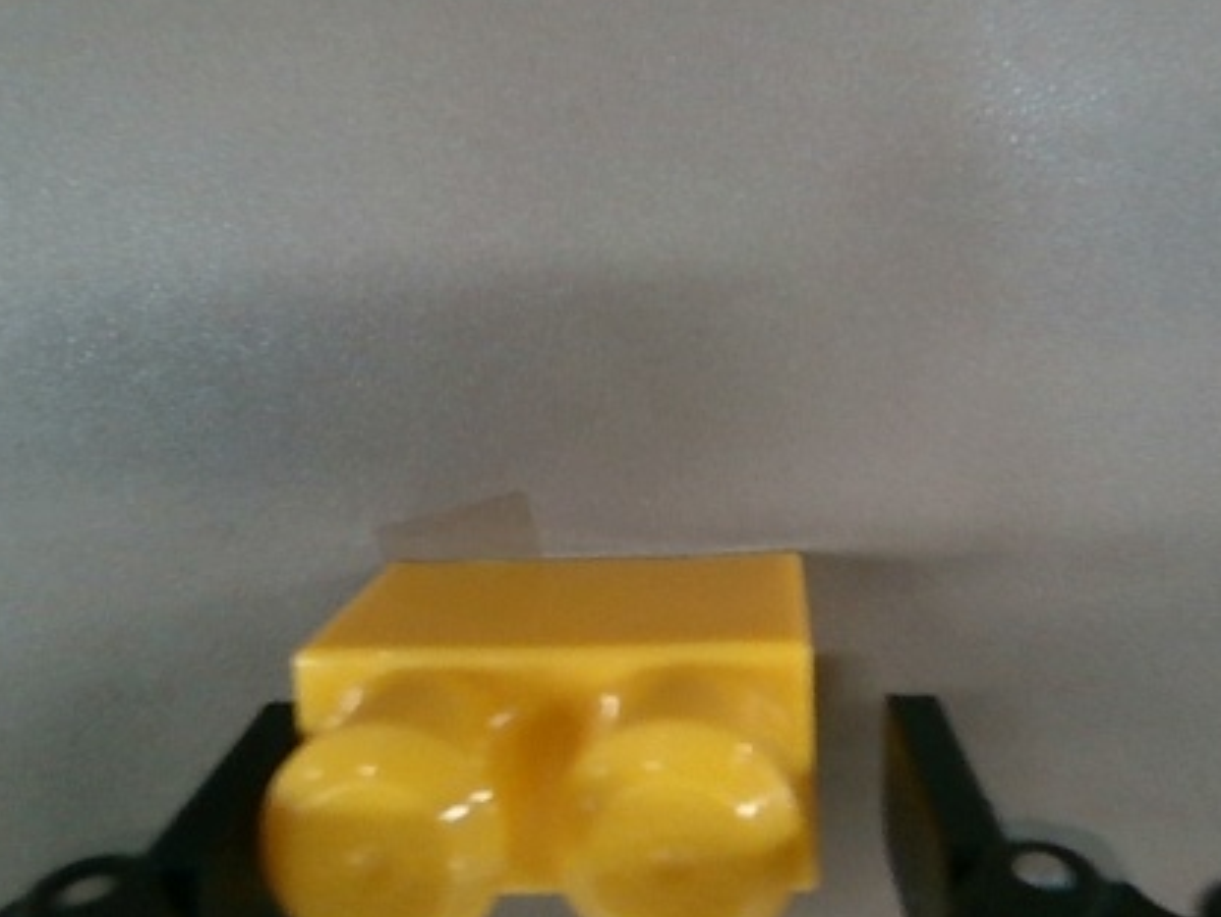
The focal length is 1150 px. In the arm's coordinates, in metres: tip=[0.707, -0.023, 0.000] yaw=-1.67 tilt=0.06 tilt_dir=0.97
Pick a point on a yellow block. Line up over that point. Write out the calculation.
Yellow block: pixel (582, 726)
Where the gripper would land: (607, 736)
Offset right in the image ≈ 0.001 m
Offset up in the image ≈ 0.013 m
Image right, in the arm's axes = (cos(yaw), sin(yaw)) = (cos(-1.67), sin(-1.67)) = (-0.099, -0.995)
Image up, in the arm's axes = (-sin(yaw), cos(yaw)) = (0.995, -0.099)
Move = offset right × image right + offset up × image up = 0.001 × (-0.099, -0.995) + 0.013 × (0.995, -0.099) = (0.013, -0.002) m
Target = tip + move = (0.707, -0.023) + (0.013, -0.002) = (0.720, -0.025) m
Distance to move = √(0.013² + (-0.002)²) = 0.013 m
Lined up already (within 0.02 m)? 0.013 < 0.02, so yes
